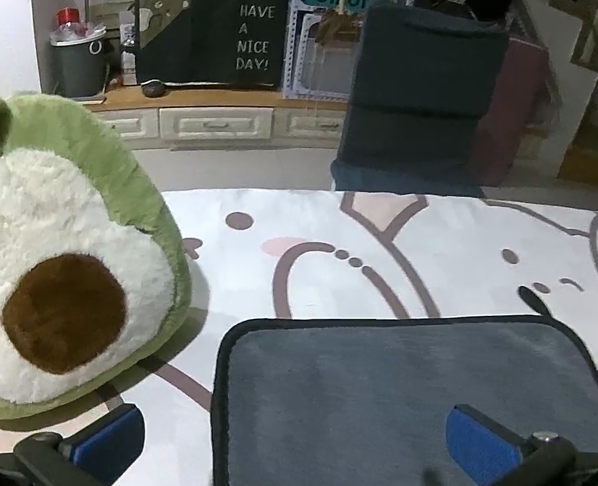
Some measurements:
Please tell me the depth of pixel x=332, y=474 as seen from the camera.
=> About 22.6 centimeters.
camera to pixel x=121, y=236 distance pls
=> About 23.7 centimeters.
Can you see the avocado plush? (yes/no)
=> Yes.
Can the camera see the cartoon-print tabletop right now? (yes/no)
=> Yes.
